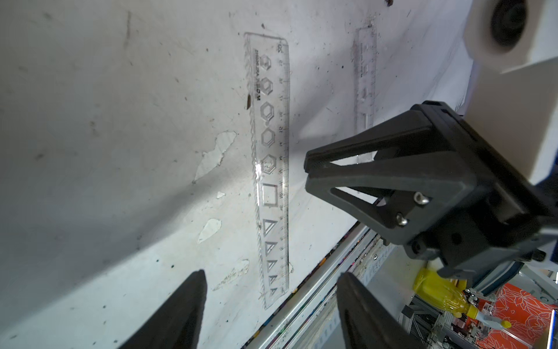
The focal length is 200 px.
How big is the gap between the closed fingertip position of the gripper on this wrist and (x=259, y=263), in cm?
7.5

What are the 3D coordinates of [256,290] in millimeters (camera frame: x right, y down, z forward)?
(-16, 97, 171)

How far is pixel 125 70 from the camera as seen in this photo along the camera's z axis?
0.084m

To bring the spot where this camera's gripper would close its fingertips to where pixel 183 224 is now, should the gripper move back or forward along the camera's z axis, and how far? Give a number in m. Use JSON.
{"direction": "forward", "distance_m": 0.021}

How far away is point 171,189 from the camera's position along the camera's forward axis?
0.107 m

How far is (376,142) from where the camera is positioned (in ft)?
0.423

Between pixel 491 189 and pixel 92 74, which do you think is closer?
pixel 92 74

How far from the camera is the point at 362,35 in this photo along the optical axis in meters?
0.173

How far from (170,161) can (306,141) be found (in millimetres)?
103

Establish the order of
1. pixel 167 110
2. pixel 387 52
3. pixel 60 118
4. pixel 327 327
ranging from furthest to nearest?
1. pixel 327 327
2. pixel 387 52
3. pixel 167 110
4. pixel 60 118

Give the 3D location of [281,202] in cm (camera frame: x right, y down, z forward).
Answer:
(0.6, 2.4, 16.3)

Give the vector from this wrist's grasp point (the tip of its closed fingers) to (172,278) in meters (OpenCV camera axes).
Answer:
(-0.063, 0.011, 0.025)

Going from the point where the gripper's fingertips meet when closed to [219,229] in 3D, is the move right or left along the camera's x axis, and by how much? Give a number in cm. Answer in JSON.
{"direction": "left", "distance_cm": 3.7}

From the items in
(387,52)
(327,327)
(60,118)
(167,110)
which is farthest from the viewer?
(327,327)

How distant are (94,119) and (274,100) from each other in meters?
0.094

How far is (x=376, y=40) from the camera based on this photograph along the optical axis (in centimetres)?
18.8

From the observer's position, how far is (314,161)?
13.6cm

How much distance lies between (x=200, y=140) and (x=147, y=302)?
0.310 ft

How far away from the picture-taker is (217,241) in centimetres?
13.4

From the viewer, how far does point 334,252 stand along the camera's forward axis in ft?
0.811

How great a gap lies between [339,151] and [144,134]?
113 millimetres

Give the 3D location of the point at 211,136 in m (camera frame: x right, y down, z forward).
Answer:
(-0.037, -0.019, 0.113)

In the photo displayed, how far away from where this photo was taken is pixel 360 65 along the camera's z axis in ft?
0.597

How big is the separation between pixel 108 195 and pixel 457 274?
196 millimetres

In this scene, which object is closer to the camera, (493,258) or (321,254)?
(493,258)

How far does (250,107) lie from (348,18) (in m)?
0.113

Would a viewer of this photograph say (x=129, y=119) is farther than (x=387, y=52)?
No
